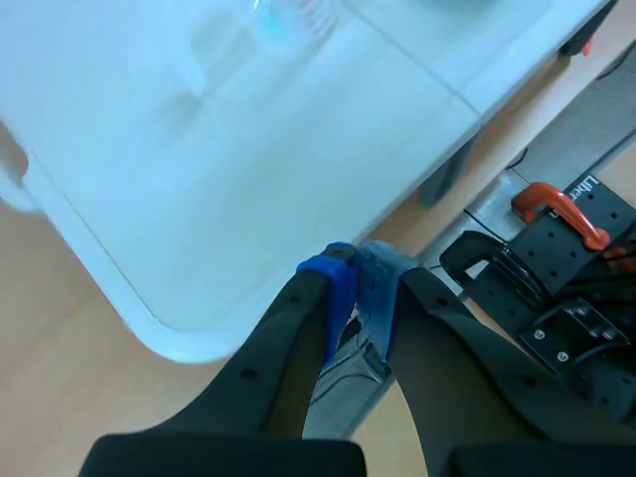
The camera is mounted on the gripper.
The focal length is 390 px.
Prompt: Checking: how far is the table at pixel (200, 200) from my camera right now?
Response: About 28.0 cm

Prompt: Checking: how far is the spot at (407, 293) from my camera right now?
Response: About 10.0 cm

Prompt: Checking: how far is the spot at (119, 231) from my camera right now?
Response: About 28.6 cm

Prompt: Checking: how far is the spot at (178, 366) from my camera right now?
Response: About 50.0 cm

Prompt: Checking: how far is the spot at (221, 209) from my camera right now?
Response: About 27.6 cm

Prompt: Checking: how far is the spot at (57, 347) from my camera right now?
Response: About 53.4 cm

